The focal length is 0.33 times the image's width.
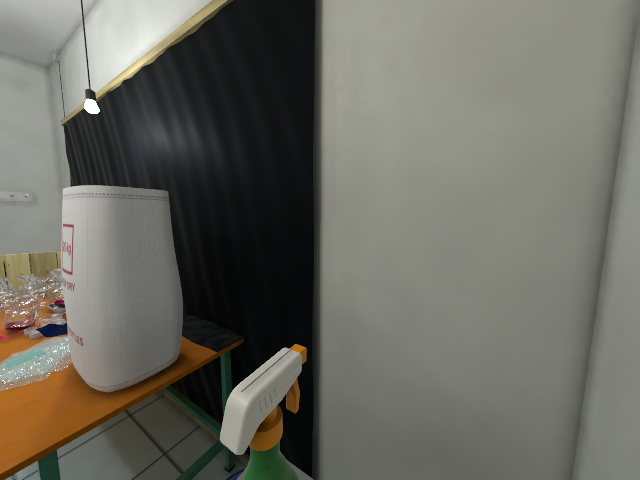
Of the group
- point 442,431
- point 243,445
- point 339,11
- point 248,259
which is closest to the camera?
point 243,445

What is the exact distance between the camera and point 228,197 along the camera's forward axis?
0.97 metres

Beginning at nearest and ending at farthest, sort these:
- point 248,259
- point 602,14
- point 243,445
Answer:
1. point 243,445
2. point 602,14
3. point 248,259

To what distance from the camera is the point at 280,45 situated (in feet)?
2.49

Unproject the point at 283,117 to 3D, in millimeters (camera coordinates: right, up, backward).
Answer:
(-123, 414, -780)

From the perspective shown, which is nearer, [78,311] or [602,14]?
[602,14]

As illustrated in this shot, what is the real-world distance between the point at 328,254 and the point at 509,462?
68.0 cm

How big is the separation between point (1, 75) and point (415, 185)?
3.64 meters

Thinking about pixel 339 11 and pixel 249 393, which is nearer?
pixel 249 393

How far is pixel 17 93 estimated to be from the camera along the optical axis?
6.972 ft

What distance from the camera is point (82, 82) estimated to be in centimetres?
181.7

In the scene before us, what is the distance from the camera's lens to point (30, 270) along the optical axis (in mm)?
1428

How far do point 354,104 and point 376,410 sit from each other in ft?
3.07

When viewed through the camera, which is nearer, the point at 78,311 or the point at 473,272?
the point at 473,272

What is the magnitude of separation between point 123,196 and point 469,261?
0.92m

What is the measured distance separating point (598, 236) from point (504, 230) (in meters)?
0.14

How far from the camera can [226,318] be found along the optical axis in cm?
105.4

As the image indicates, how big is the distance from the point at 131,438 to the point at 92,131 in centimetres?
203.2

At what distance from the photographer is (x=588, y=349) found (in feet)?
1.52

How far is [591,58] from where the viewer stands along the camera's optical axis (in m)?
0.43

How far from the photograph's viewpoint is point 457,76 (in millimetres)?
539

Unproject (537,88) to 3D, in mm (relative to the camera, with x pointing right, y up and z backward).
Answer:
(443, 309, -470)

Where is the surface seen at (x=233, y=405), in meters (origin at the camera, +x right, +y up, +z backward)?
(-0.070, -0.134, -0.187)
